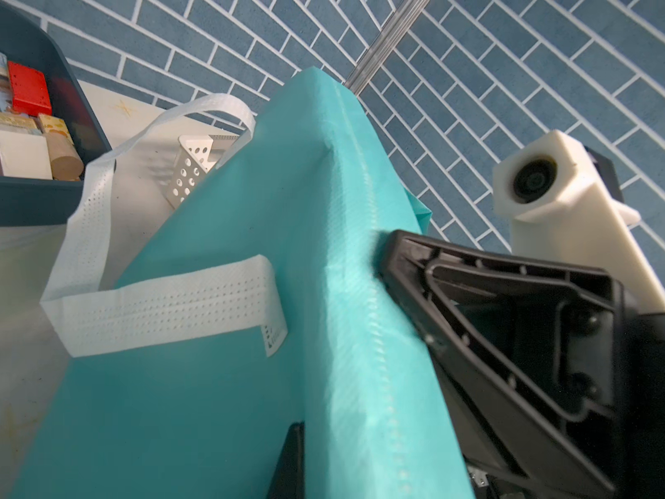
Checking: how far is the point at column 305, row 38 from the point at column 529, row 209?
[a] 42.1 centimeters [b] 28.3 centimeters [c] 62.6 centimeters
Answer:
[c] 62.6 centimeters
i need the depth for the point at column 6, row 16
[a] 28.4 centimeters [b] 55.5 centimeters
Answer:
[a] 28.4 centimeters
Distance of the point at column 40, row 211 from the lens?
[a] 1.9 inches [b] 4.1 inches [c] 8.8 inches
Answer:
[c] 8.8 inches
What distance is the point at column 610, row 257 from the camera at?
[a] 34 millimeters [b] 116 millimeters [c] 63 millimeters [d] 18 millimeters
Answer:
[b] 116 millimeters
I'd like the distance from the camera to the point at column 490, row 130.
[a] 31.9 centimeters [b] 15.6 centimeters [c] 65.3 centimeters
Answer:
[c] 65.3 centimeters
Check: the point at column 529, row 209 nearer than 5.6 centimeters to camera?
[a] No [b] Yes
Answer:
[a] No
